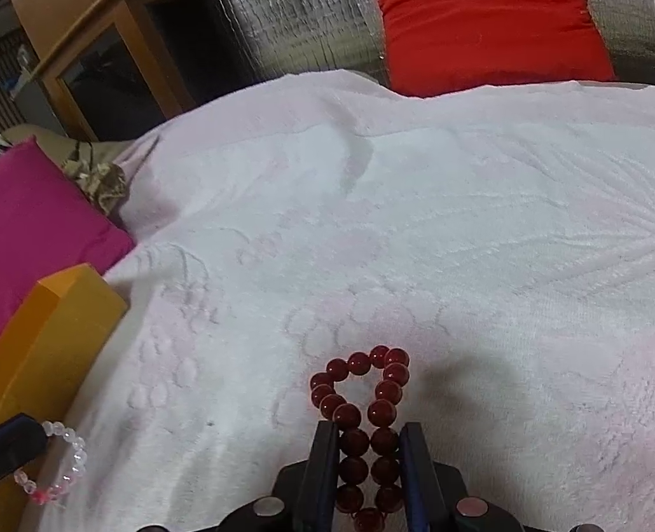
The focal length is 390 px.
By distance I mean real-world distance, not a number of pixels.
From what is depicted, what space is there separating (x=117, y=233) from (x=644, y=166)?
24.88 inches

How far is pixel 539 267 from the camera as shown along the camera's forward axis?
0.631ft

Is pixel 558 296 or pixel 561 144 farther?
pixel 561 144

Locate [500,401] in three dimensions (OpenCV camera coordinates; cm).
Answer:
(7.4, 5.6, 14.8)

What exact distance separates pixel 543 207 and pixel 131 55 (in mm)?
922

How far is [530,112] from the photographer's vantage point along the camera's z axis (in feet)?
1.18

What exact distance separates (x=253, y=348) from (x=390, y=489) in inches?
6.17

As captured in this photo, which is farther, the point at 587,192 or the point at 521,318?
the point at 587,192

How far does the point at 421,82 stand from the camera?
23.70 inches

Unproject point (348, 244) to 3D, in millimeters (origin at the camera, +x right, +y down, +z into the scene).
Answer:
(15, -15, 279)

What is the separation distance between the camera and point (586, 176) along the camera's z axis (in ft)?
0.80

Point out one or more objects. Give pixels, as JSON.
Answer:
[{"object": "dark red bead bracelet", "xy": [367, 391]}]

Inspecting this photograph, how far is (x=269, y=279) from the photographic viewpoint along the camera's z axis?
0.29 m

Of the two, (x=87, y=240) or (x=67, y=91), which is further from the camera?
(x=67, y=91)

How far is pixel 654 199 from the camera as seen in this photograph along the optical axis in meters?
0.20

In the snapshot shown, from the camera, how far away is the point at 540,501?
11.0 cm

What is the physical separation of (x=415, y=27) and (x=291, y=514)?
745mm

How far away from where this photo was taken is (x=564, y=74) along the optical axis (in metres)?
0.51
